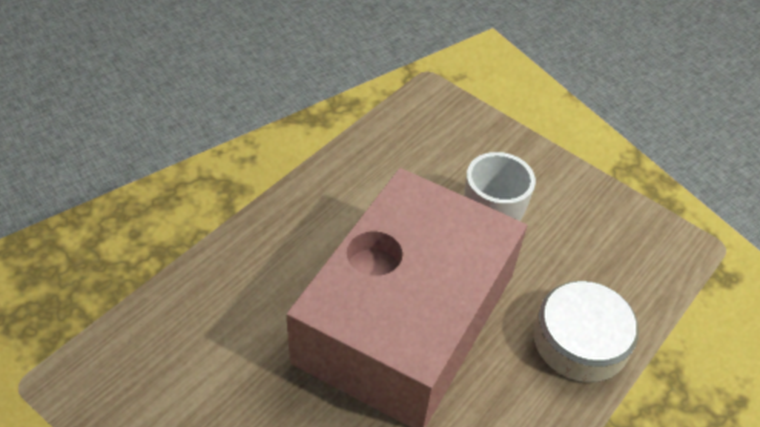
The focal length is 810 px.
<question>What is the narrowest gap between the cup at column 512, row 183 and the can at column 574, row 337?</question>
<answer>77 mm</answer>
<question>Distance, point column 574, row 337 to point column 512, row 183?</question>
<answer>174 mm</answer>
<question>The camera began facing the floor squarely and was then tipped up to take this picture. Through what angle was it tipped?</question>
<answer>40 degrees</answer>
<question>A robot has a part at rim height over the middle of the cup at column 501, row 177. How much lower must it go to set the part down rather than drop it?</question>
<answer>57 mm</answer>
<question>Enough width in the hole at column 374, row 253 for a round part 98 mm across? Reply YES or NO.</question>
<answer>NO</answer>
